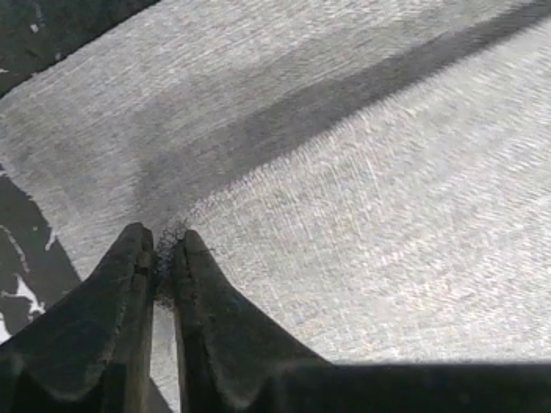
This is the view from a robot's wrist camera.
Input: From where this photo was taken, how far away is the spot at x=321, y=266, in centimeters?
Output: It's roughly 21.1 centimeters from the lens.
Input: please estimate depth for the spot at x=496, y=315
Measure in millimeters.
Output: Its depth is about 227 millimeters.
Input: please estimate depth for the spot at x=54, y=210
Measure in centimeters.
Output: 18.9 centimeters.
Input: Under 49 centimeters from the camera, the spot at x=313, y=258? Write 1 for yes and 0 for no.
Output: 1
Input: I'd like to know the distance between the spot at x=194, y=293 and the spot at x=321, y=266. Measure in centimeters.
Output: About 11.1 centimeters, straight-line.
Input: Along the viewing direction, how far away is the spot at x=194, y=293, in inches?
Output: Roughly 4.0 inches.
